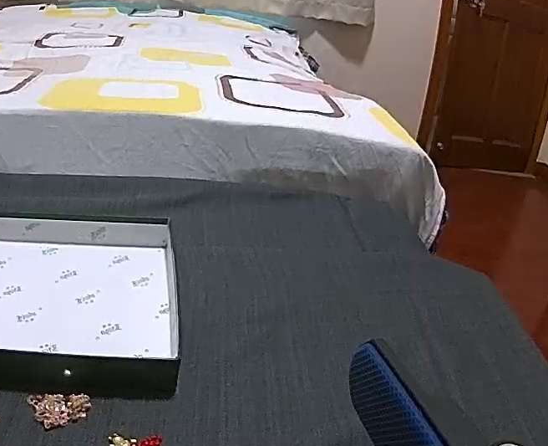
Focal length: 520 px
in the picture how much farther away point [154, 155] is than point [318, 397]

32.3 cm

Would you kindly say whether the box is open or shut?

Open

Please determine whether point [547, 254] is closer to the camera than point [149, 221].

No

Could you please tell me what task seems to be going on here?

The gripper seems to be handling small ornaments, perhaps to place them in the box.

Check: the empty box at [11, 290] nearer than 30 cm to camera?

No

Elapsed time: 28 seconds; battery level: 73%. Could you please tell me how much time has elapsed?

The elapsed time is 28 seconds.

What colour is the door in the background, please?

Dark brown

